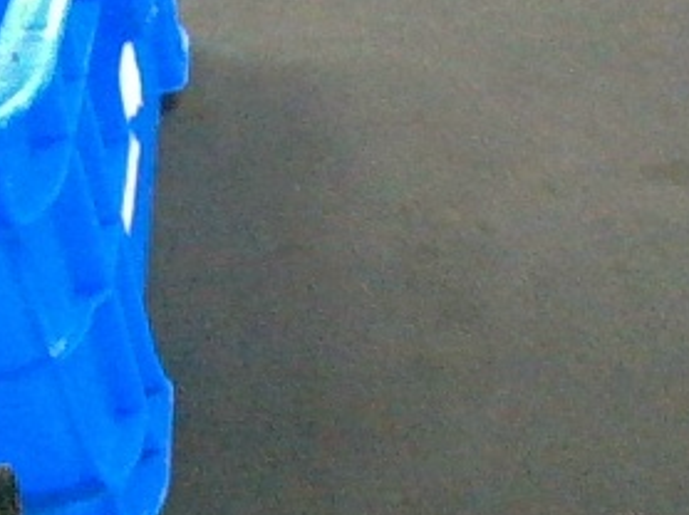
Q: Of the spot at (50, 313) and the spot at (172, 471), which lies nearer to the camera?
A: spot at (50, 313)
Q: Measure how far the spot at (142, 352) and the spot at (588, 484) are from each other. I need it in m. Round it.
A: 0.15
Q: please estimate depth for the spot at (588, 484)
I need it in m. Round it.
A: 0.32
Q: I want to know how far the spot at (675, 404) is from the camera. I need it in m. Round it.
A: 0.34
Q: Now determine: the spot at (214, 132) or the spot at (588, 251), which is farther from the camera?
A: spot at (214, 132)
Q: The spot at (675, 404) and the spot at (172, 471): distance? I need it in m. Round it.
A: 0.17
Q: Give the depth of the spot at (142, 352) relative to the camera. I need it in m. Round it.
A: 0.32
